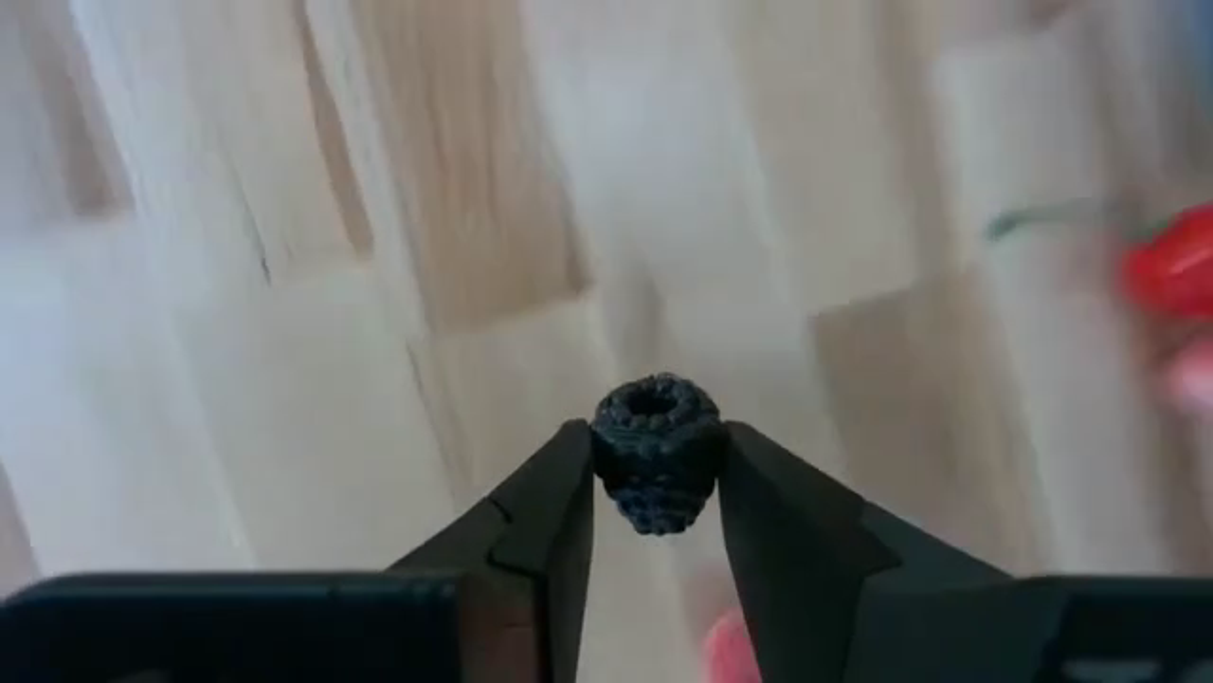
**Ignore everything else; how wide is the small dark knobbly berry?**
22 mm.

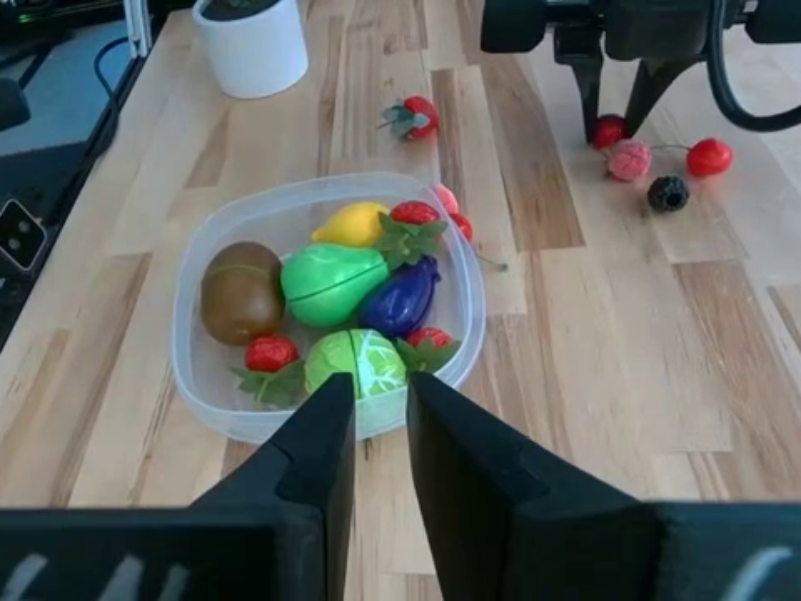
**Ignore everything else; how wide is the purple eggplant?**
29 mm.

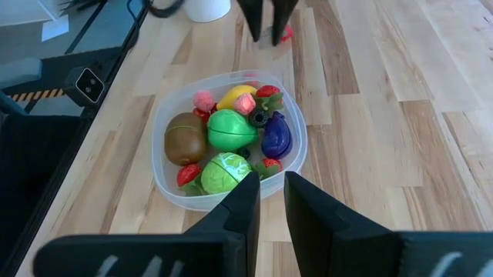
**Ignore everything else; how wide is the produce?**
58 mm.

